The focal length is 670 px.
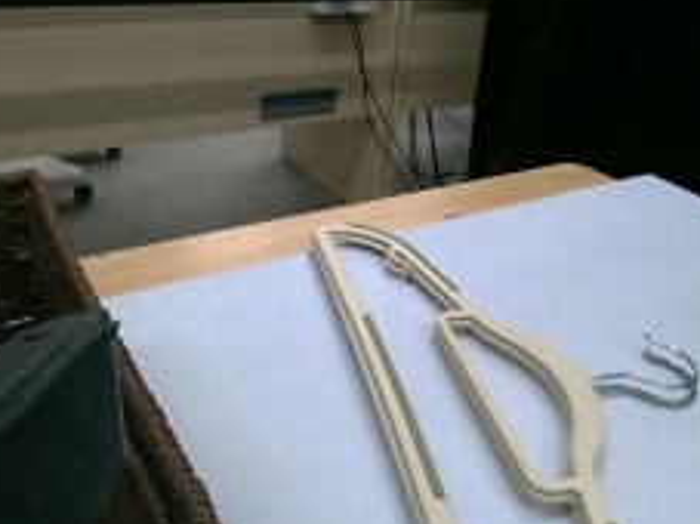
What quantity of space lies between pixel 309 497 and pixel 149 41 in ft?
4.297

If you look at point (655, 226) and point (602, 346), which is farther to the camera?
point (655, 226)

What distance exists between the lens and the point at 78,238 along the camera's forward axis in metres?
1.727

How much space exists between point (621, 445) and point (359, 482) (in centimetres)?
15.0

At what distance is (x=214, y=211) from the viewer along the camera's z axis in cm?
192.6

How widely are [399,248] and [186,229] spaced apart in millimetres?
1382

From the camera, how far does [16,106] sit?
1343mm

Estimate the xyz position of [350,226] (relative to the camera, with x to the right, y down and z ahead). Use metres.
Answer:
(0.000, -0.028, 0.542)

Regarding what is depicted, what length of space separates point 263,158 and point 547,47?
1.114 metres

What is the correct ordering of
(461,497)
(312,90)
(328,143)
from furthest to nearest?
(328,143) → (312,90) → (461,497)

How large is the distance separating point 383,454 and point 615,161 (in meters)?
1.282

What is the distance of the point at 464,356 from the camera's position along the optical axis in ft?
1.342

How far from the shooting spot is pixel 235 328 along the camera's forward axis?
428 mm

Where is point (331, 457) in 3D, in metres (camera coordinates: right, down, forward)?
(-0.009, 0.100, 0.336)

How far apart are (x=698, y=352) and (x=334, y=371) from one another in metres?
0.249

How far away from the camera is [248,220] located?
1.890m

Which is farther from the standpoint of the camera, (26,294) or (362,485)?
(26,294)

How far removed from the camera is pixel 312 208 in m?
1.987

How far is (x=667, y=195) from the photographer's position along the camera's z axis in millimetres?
691

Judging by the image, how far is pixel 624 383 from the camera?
0.406m

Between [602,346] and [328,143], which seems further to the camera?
[328,143]

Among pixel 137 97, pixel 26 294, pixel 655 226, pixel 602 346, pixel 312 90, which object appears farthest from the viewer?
pixel 312 90

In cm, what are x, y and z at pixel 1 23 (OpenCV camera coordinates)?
(-65.1, -44.6, 126.7)
